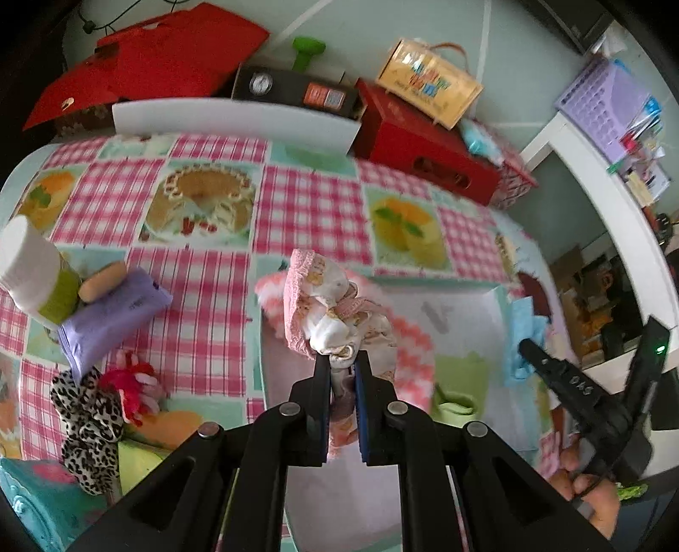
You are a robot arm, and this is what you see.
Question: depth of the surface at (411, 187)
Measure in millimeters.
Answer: 356

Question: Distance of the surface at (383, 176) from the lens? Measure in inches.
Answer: 13.5

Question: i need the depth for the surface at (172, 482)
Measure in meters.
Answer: 0.043

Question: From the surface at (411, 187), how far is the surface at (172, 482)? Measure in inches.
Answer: 15.9

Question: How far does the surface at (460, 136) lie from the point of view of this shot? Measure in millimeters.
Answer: 487

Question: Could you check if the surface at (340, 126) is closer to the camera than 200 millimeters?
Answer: No

